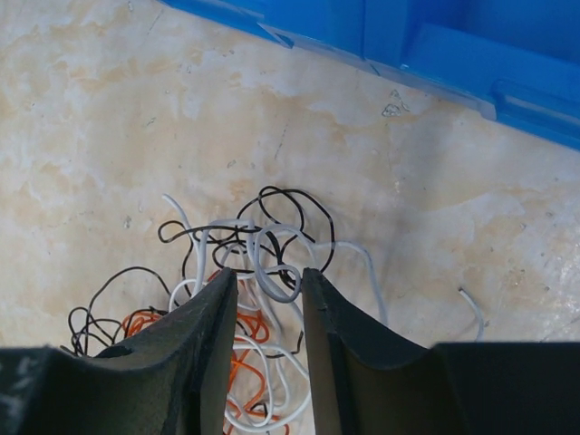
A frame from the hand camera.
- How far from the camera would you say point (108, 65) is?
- Point (108, 65) is at a depth of 9.4 in.
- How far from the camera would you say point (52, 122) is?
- Point (52, 122) is at a depth of 10.4 in.
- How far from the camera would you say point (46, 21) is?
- Point (46, 21) is at a depth of 10.1 in.
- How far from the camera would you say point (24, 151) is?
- Point (24, 151) is at a depth of 11.0 in.
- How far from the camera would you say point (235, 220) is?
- Point (235, 220) is at a depth of 8.3 in.
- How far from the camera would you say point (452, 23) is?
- Point (452, 23) is at a depth of 6.0 in.
